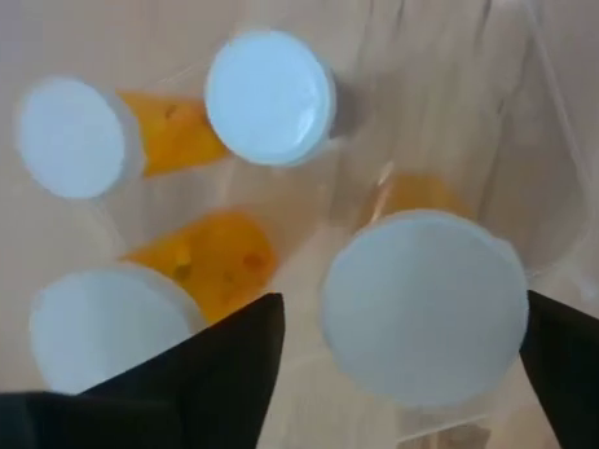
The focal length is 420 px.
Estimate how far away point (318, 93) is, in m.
0.078
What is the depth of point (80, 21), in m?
0.143
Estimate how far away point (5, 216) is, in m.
0.168
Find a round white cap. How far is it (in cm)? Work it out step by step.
Location: (271, 88)
Edges: (271, 31), (271, 164)
Apparent size = 164 - 31 = 133 px
True size: about 2.4 cm
Distance from the camera = focal length * true size / apparent size = 420 * 2.4 / 133 = 7.6 cm
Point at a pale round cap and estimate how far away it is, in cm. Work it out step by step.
Location: (78, 131)
Edges: (25, 162), (127, 109)
Apparent size = sqrt((127 - 25)^2 + (162 - 109)^2) = 115 px
True size: about 2.4 cm
Distance from the camera = focal length * true size / apparent size = 420 * 2.4 / 115 = 8.8 cm
